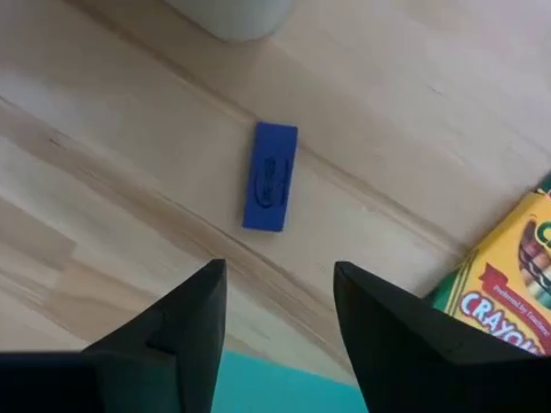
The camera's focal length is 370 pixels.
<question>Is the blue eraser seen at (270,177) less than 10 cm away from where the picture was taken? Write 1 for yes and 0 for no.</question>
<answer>0</answer>
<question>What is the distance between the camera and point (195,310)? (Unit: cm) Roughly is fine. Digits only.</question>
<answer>7</answer>
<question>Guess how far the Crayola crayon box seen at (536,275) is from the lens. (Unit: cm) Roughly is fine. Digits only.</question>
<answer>18</answer>
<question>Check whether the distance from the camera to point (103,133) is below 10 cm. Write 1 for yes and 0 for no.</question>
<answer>0</answer>
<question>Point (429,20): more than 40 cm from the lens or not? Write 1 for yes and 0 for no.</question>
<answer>0</answer>
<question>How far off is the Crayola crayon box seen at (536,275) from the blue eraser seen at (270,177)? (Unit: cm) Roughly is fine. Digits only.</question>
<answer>13</answer>
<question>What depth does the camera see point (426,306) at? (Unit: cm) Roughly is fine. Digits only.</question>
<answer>8</answer>
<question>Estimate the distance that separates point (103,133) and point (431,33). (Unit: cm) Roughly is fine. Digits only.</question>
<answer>16</answer>
